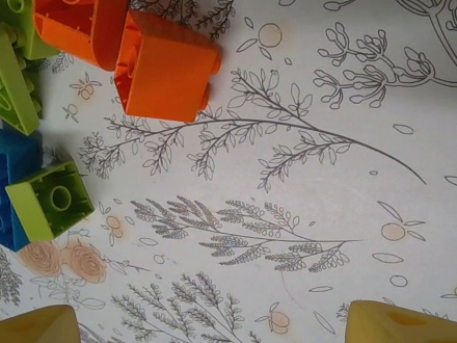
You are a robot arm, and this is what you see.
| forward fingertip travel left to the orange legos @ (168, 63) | 0.079 m |
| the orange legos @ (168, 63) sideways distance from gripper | Left 0.015 m |
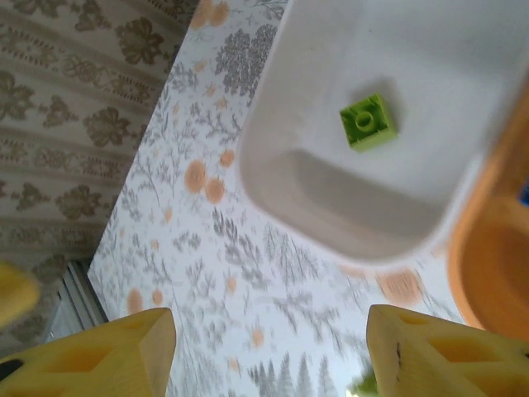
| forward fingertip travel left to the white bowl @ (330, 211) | 0.172 m |
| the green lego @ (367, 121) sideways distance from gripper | Right 0.076 m |
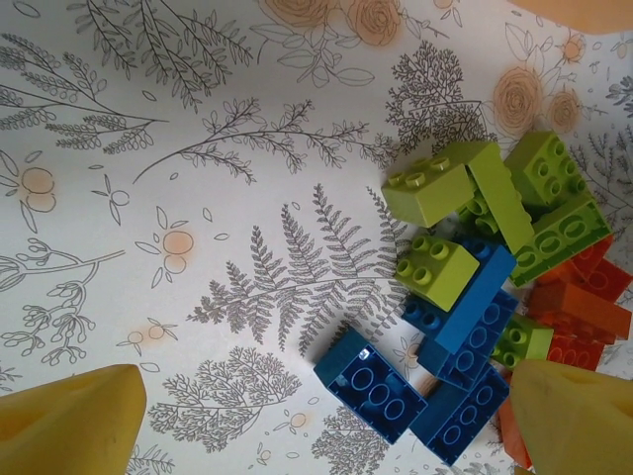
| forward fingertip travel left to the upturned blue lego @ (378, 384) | 0.082 m |
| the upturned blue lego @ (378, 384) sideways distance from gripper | Right 0.029 m |
